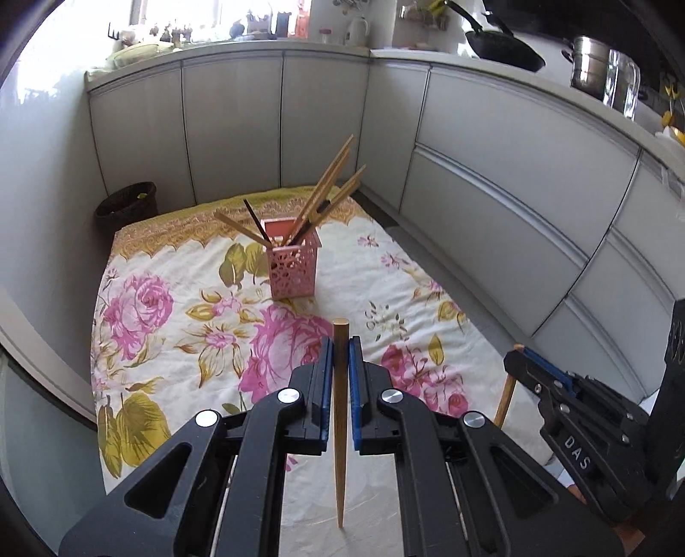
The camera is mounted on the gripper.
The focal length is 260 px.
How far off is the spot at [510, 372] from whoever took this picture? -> 14.9 centimetres
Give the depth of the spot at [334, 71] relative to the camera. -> 87.7 centimetres
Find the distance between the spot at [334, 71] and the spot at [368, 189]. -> 62.1 centimetres
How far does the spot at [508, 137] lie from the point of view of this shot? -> 54.9 centimetres
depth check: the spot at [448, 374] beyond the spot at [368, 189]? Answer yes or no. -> No
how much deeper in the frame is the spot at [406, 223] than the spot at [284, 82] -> 29.4 centimetres
